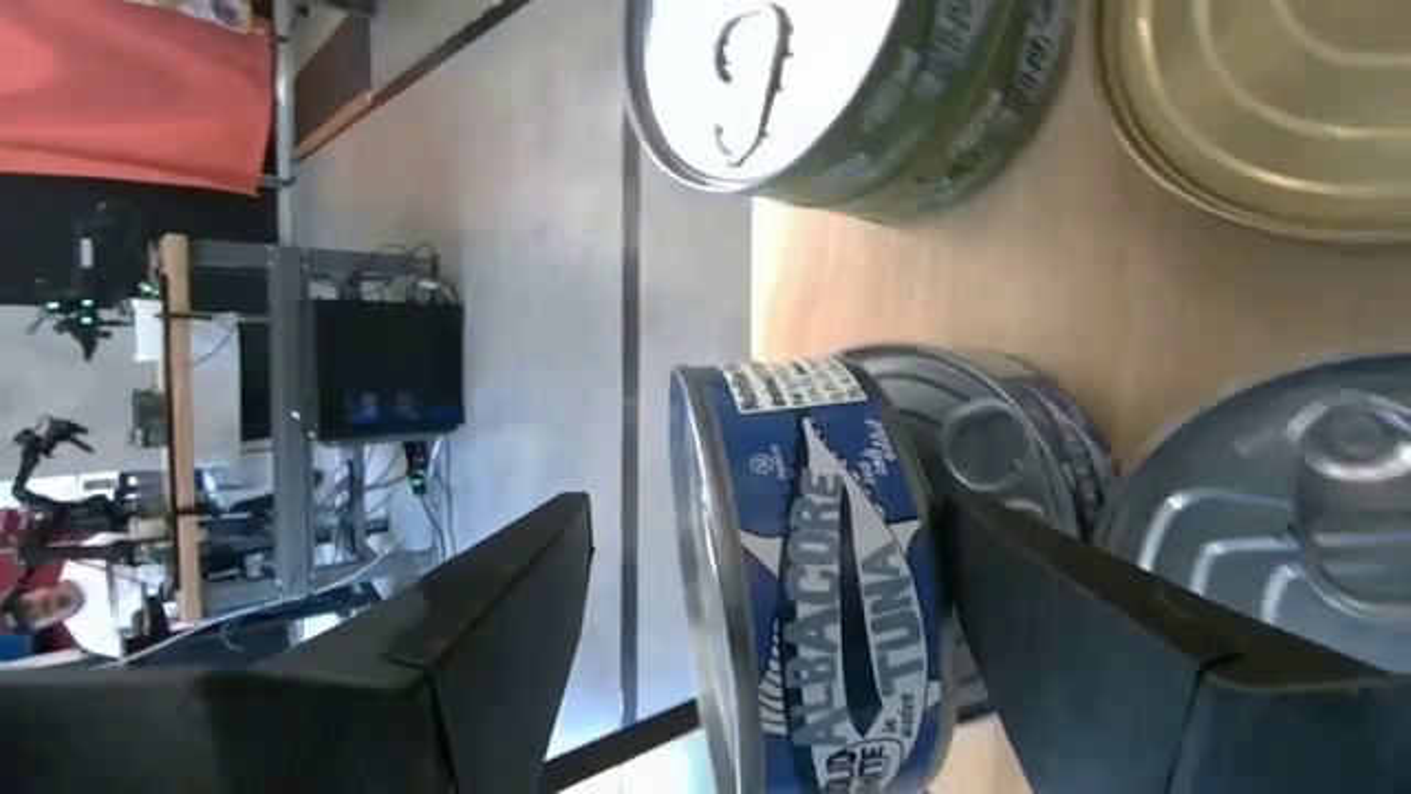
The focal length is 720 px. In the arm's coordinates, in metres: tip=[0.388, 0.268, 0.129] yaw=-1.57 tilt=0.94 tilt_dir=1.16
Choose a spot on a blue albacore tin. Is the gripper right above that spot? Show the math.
Blue albacore tin: pixel (827, 578)
Where the gripper would land: (775, 528)
Error right in the picture ≈ 0.012 m
Error up in the picture ≈ -0.005 m
Picture right, in the arm's axes = (cos(yaw), sin(yaw)) = (cos(-1.57), sin(-1.57)) = (0.001, -1.000)
Picture up, in the arm's axes = (-sin(yaw), cos(yaw)) = (1.000, 0.001)
Move = error right × picture right + error up × picture up = 0.012 × (0.001, -1.000) + (-0.005) × (1.000, 0.001) = (-0.005, -0.012) m
Target = tip + move = (0.388, 0.268) + (-0.005, -0.012) = (0.383, 0.256) m
Length of the move = √((-0.005)² + (-0.012)²) = 0.013 m
Lined up (within 0.02 m)? 0.013 < 0.02, so yes
